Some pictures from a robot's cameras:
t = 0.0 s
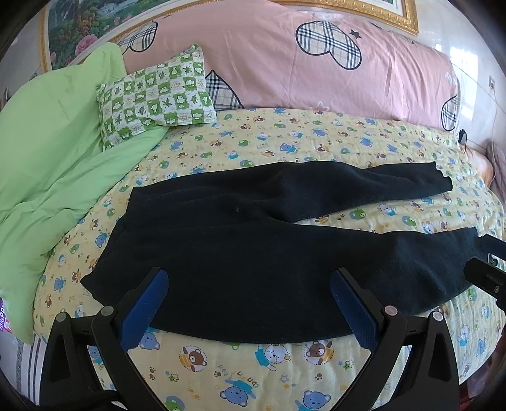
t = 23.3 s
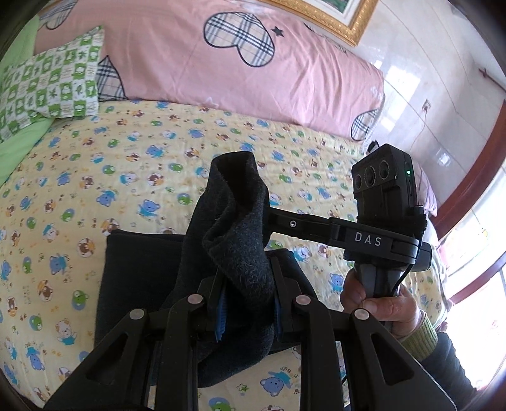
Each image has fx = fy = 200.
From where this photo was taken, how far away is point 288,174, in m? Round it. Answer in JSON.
{"result_m": 0.43}
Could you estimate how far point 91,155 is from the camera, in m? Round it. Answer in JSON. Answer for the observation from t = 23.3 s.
{"result_m": 0.28}
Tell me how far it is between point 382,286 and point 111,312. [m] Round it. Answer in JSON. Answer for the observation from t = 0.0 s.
{"result_m": 0.24}
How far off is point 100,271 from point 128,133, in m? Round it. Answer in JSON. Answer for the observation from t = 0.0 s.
{"result_m": 0.40}
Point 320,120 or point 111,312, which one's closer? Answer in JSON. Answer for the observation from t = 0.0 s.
{"result": "point 111,312"}
